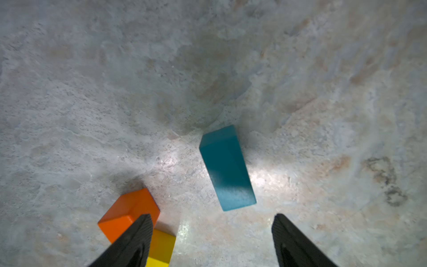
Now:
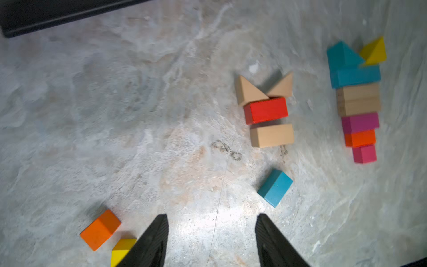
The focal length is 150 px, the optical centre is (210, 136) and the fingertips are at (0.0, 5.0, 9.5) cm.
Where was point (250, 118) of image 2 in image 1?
out of view
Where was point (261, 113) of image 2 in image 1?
out of view
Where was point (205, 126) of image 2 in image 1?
[381, 119]
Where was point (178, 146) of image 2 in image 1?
[302, 138]
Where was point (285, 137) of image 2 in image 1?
out of view
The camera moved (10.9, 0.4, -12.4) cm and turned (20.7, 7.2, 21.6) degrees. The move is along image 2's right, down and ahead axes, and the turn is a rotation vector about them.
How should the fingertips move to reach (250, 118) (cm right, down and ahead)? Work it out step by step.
In image 1: out of view, so can't triangulate
Depth by eye: about 23.4 cm
Right of the camera: about 6.2 cm
Down from the camera: about -2.6 cm
From the fingertips = (right, down, depth) - fingertips = (6.2, -2.6, 23.4) - (0.0, 5.0, 9.5) = (6.2, -7.6, 13.9) cm
Between the fingers? no
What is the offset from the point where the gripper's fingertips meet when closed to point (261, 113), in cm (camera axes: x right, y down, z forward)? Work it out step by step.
In image 1: out of view, so can't triangulate
Depth by eye: about 22.9 cm
Right of the camera: about 7.7 cm
Down from the camera: about -3.3 cm
From the fingertips = (right, down, depth) - fingertips = (7.7, -3.3, 22.9) - (0.0, 5.0, 9.5) = (7.7, -8.3, 13.4) cm
Between the fingers? no
